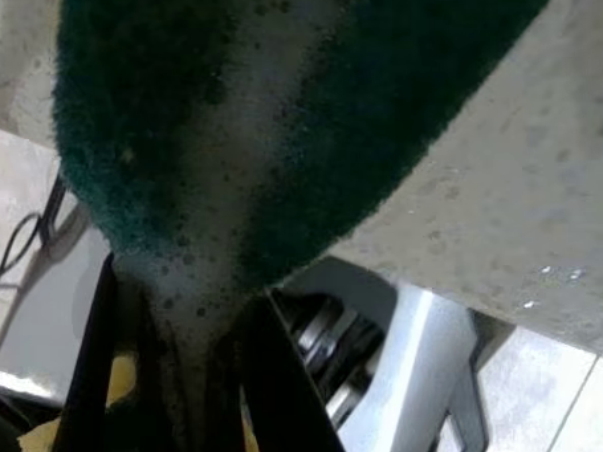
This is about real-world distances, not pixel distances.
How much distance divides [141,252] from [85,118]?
0.056ft

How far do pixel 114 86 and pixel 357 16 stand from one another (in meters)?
0.028

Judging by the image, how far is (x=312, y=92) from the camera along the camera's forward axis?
0.099 meters

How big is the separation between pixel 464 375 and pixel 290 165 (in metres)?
0.913

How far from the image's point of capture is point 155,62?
3.80 inches

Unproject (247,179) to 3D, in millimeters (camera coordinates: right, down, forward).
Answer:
(-7, -5, 100)

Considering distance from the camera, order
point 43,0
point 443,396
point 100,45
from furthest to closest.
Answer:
1. point 443,396
2. point 43,0
3. point 100,45

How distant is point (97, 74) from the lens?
9.6cm

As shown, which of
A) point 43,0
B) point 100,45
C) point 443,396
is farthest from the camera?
point 443,396

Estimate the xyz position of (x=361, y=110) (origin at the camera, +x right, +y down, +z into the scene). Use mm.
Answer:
(6, -13, 100)

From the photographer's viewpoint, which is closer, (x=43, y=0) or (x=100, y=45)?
(x=100, y=45)

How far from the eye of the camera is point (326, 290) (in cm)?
98.5

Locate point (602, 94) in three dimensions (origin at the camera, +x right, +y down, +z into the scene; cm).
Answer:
(6.2, -2.7, 20.5)

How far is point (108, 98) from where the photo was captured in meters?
0.096

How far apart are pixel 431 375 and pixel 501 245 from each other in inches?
30.17

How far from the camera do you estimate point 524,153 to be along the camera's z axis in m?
0.214

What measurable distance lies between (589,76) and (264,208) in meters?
0.125

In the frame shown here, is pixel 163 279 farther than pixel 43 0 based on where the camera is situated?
No

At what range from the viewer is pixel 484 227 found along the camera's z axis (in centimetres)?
22.4

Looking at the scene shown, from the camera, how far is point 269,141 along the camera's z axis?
99 millimetres

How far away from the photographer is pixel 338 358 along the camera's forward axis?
1015 millimetres

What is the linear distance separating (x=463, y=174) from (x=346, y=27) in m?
0.127

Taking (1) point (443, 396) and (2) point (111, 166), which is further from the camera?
(1) point (443, 396)
